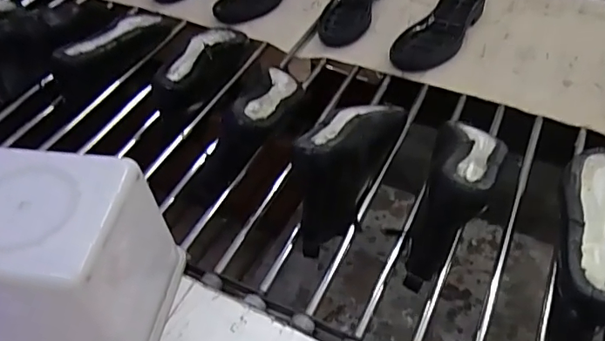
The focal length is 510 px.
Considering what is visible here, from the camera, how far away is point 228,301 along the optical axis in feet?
1.68

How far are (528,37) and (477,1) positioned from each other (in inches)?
4.14

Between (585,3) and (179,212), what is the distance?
2.545 ft

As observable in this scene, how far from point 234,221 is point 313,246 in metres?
0.11

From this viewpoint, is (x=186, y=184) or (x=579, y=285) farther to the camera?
(x=186, y=184)

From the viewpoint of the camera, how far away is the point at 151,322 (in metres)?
0.48

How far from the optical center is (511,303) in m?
0.71

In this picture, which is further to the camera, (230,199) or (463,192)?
(230,199)

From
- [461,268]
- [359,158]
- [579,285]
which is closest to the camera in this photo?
[579,285]

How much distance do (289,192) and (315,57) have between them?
0.30 meters

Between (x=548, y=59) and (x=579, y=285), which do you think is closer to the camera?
(x=579, y=285)

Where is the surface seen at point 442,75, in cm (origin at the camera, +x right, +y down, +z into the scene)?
(21.3, -14.4, 79.4)

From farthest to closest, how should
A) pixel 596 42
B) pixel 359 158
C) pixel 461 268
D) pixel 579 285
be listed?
1. pixel 596 42
2. pixel 461 268
3. pixel 359 158
4. pixel 579 285

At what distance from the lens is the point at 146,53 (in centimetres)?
88.4

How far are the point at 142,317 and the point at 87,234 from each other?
0.379ft

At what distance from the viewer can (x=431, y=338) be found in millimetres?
680

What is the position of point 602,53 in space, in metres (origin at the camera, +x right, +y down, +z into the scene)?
(0.467, -0.180, 0.813)

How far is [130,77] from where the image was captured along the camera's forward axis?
84.2 centimetres

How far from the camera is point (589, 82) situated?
76.9 cm

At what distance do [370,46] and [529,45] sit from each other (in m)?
0.25

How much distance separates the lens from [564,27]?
86.3cm

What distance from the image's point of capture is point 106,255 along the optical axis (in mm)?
396

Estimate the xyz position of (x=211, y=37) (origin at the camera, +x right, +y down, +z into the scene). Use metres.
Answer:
(-0.143, -0.207, 0.815)
